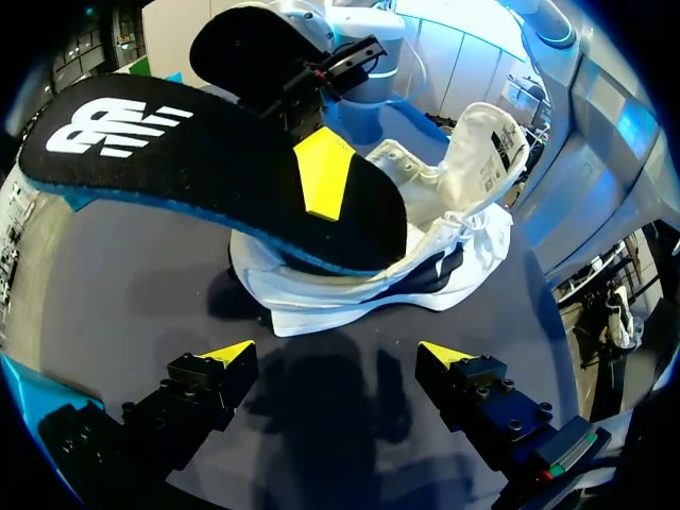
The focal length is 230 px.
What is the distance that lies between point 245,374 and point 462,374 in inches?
3.46

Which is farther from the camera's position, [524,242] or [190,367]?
[524,242]

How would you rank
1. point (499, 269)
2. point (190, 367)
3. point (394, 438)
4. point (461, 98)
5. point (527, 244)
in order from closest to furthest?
point (190, 367) < point (394, 438) < point (499, 269) < point (527, 244) < point (461, 98)

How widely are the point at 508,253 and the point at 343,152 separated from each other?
0.954ft

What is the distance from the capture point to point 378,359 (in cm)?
18.2

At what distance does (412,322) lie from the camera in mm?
201

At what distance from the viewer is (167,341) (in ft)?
0.553

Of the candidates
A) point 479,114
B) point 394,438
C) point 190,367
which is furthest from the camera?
point 394,438

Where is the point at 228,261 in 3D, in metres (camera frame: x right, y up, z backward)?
(-0.117, -0.002, -0.220)

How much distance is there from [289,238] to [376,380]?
0.511 ft

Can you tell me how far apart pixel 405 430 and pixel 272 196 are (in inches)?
8.05

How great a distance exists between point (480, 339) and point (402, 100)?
61.7 cm

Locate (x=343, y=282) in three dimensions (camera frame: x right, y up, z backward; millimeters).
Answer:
(3, -13, -129)

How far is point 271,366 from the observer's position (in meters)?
0.173

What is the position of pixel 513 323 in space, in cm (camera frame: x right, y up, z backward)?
(21.1, -7.6, -20.2)

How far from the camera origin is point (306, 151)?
9.0 cm

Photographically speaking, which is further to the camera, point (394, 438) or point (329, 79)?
point (394, 438)

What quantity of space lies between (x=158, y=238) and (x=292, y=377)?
24.4cm

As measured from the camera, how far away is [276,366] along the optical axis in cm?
17.3

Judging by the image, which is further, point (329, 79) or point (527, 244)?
point (527, 244)

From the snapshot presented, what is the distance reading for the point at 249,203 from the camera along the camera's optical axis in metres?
0.067

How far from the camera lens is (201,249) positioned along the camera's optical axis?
22.5cm

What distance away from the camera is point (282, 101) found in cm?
11.5
